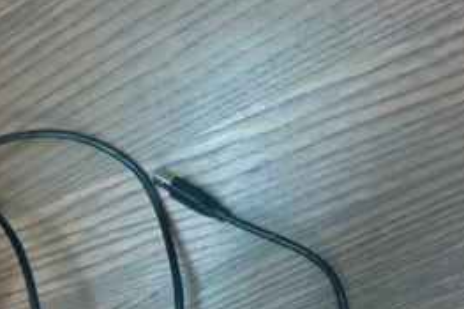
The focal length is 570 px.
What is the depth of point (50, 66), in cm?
35.0
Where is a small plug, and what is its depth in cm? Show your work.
Location: (182, 189)
Edges: (154, 175), (228, 216)
Size in the image = sqrt((228 - 154)**2 + (216 - 175)**2) = 85 px
Real size ~ 5.0 cm
Distance from the camera = focal length * real size / size in the image = 570 * 5.0 / 85 = 33.5 cm
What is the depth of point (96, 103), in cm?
34.5
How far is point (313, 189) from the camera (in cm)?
32.1
